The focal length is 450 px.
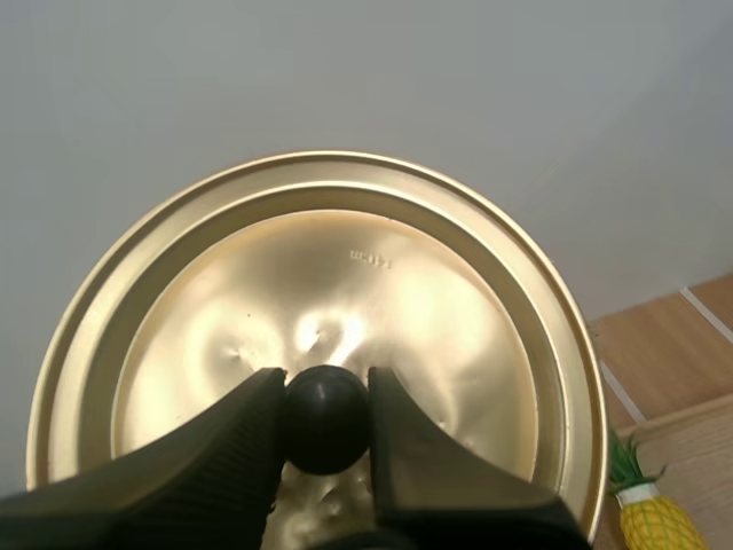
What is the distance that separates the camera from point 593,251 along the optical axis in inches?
19.60

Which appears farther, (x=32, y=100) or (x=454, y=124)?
(x=454, y=124)

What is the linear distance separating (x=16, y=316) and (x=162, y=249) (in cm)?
29.3

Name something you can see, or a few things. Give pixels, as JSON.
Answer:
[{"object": "gold lid", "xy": [345, 276]}]

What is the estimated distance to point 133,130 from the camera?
274 millimetres

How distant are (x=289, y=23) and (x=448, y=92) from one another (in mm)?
120

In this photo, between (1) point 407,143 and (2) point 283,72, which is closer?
(2) point 283,72

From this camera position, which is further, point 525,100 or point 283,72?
point 525,100

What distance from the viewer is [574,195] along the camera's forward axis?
0.426 meters

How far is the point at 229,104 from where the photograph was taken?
0.923 ft

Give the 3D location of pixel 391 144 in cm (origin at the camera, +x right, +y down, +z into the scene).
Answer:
(1.2, -9.7, 33.4)

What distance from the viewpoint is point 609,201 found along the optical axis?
0.445m

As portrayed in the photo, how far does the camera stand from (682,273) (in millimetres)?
583

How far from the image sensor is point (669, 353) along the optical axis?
0.553 meters

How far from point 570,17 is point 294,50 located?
191mm

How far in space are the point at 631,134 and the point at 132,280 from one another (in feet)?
1.350

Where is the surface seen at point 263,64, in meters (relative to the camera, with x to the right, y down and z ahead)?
(-0.067, -0.127, 0.270)

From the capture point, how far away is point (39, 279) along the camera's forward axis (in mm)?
332
